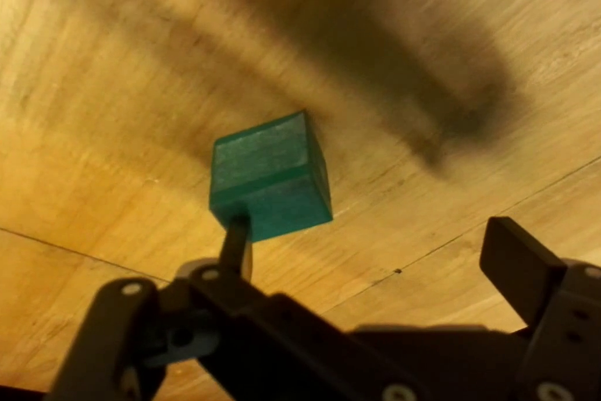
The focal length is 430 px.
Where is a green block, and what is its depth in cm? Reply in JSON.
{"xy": [268, 174], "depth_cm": 14.5}
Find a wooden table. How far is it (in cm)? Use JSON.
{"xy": [34, 180], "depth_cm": 18.2}
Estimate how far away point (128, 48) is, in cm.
14.2
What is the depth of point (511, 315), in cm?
29.7
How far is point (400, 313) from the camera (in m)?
0.285
